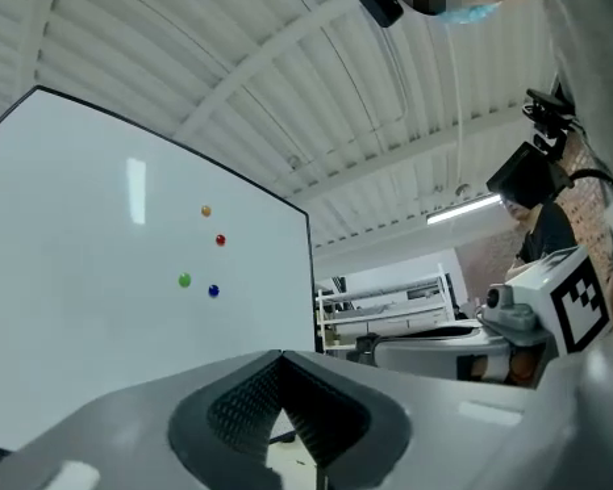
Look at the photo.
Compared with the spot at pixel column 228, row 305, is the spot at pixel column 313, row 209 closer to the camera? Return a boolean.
false

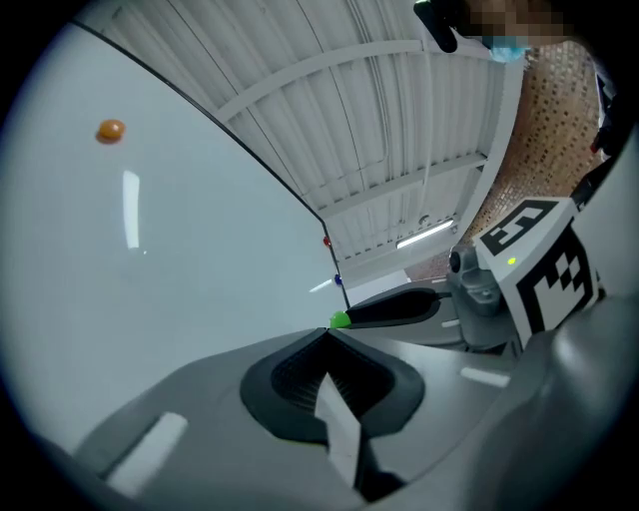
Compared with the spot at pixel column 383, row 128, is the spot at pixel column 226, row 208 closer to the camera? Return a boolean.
true

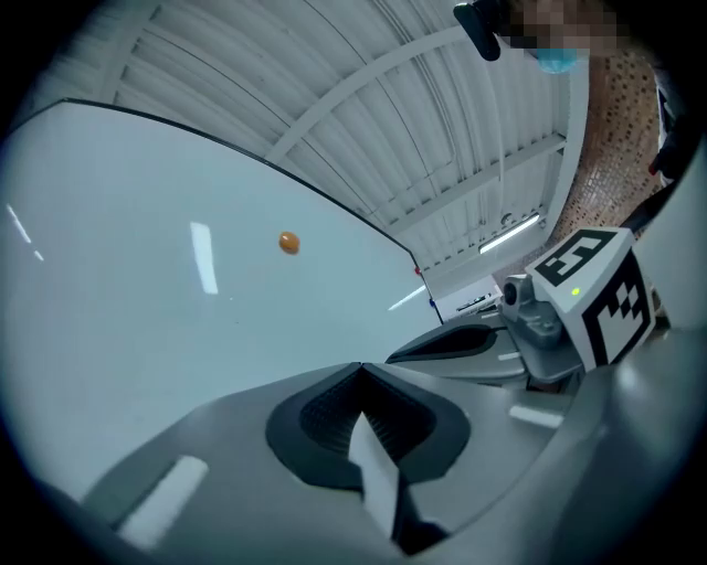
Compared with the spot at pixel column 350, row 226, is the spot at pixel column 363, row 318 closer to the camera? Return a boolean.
true

